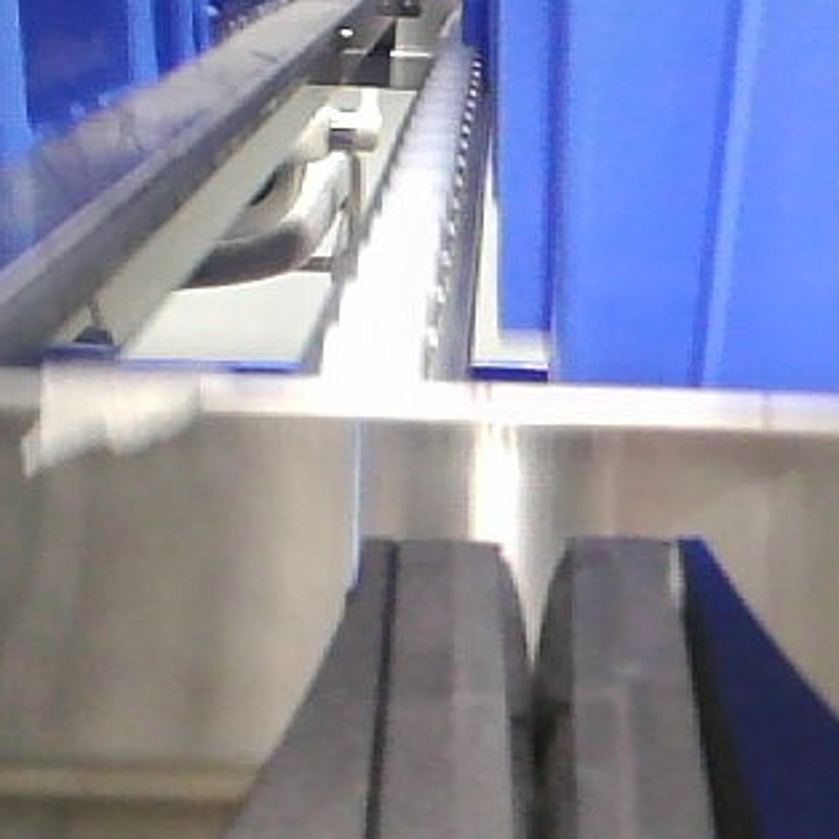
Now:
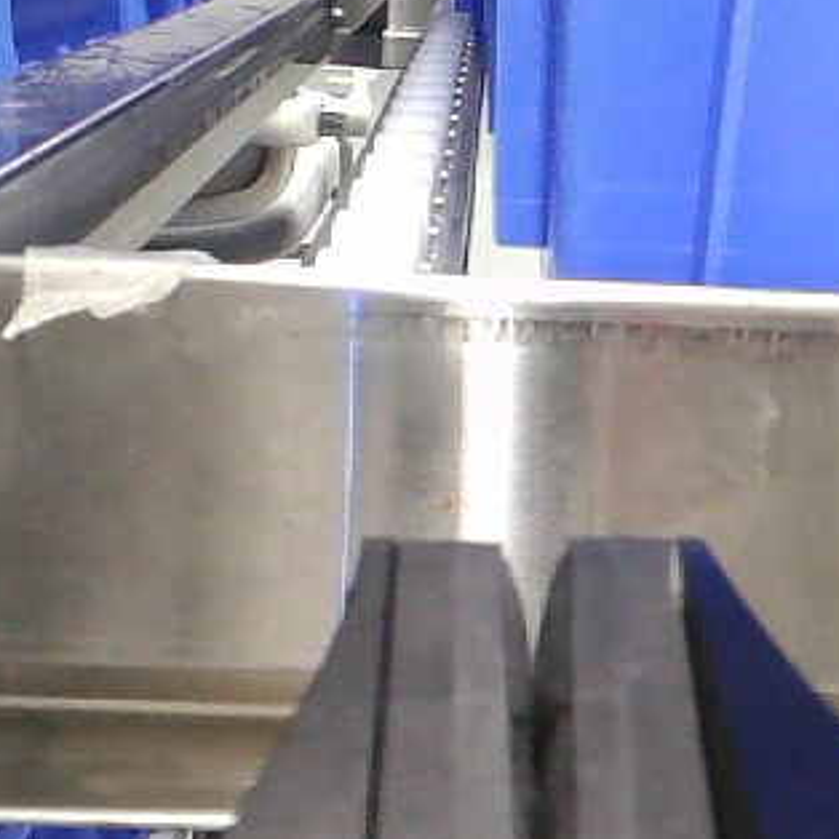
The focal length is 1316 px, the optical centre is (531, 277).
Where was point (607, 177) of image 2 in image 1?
[612, 261]
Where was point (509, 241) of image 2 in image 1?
[512, 325]
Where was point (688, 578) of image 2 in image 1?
on the gripper
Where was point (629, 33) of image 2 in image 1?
[627, 123]
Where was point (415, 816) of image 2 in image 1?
on the gripper
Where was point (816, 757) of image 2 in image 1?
on the gripper
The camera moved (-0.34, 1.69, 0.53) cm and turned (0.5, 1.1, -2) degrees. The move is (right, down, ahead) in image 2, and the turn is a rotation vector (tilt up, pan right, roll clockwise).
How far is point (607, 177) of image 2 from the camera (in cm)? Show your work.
Match in image 1: (612, 261)
Lens distortion: small
Corrected for the turn = (612, 261) rotated by (-0.5, -1.1, 2) degrees = (587, 275)
Shift in y = 275 - 177 = 98 px
Pixels from centre = 275 - 277 = -2 px
Depth = (focal length · move down - pixels from centre · move ahead) / shift = (1316 · 1.69 - (-2) · 0.53) / 98 = (2224.04 - (-1.06)) / 98 = 2225.1 / 98 = 22.7 cm
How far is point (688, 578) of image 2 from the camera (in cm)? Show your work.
Match in image 1: it moves with the camera, so can't triangulate
Depth ≈ 10.5 cm
